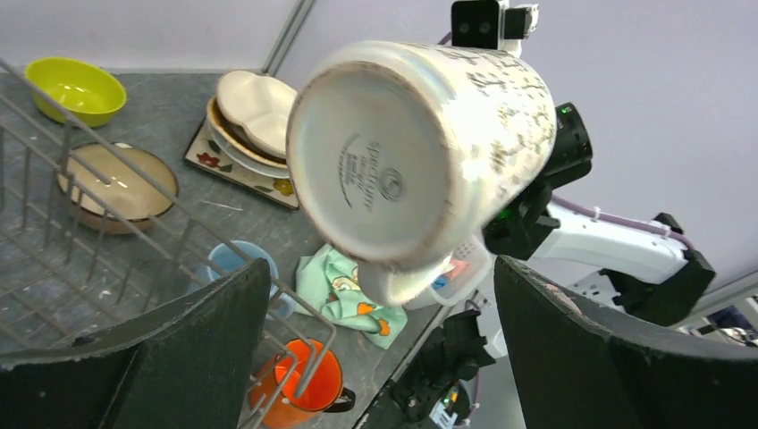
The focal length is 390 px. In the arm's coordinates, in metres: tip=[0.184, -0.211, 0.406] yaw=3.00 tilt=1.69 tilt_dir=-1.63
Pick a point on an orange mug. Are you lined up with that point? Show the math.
Orange mug: pixel (324, 398)
Where the gripper would land if lowered vertically: (380, 263)
Error right in the picture: about 0.140 m, after correcting for the viewing angle (in raw pixels, the point is left of the landing spot)
Error up in the picture: about 0.092 m, after correcting for the viewing angle (in raw pixels, the point is below the landing spot)
Picture right, in the arm's axes = (cos(yaw), sin(yaw)) = (cos(3.00), sin(3.00)) = (-0.990, 0.141)
Picture up, in the arm's axes = (-sin(yaw), cos(yaw)) = (-0.141, -0.990)
Move = error right * picture right + error up * picture up = 0.140 * (-0.990, 0.141) + 0.092 * (-0.141, -0.990) = (-0.152, -0.071) m
Goal = tip + move = (0.184, -0.211) + (-0.152, -0.071) = (0.032, -0.282) m
Distance to move = sqrt((-0.152)^2 + (-0.071)^2) = 0.168 m
Lined up (within 0.02 m)? 0.168 >= 0.02, so no
